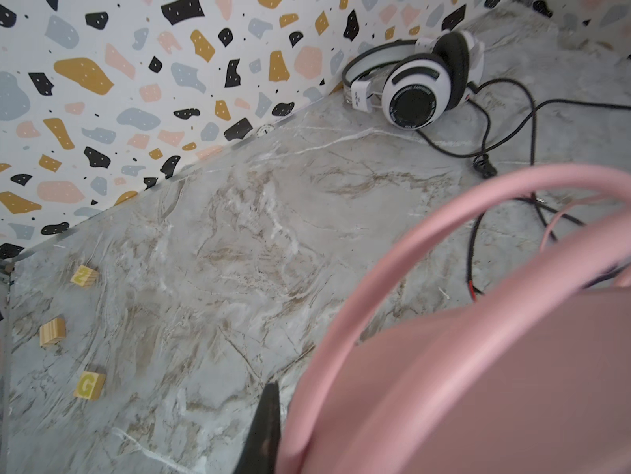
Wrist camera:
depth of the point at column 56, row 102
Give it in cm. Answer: 35.4
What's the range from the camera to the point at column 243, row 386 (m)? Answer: 0.328
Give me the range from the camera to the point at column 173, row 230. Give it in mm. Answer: 443
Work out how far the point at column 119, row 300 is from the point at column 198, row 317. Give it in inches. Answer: 5.7
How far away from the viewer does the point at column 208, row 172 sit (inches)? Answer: 19.5
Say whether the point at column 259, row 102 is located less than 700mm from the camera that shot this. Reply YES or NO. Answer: YES
